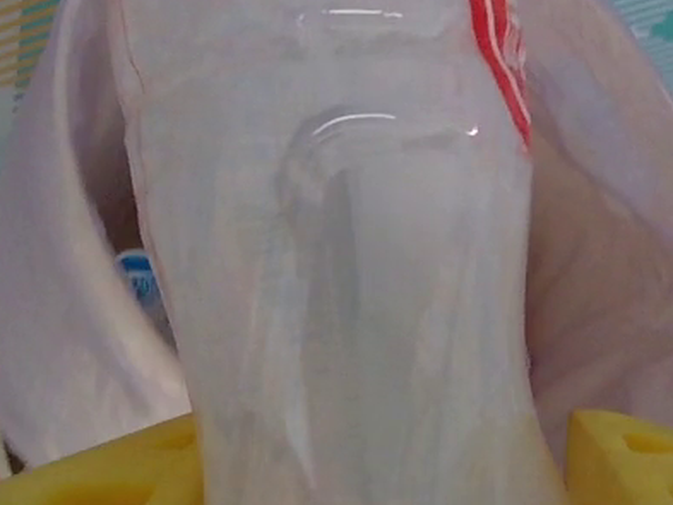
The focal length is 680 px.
Left/right direction to push the pink-lined bin at (631, 264) to the bottle at (327, 221): left.
Pushing the pink-lined bin at (631, 264) to the bottle at (327, 221) moves it, in depth from the camera, closer
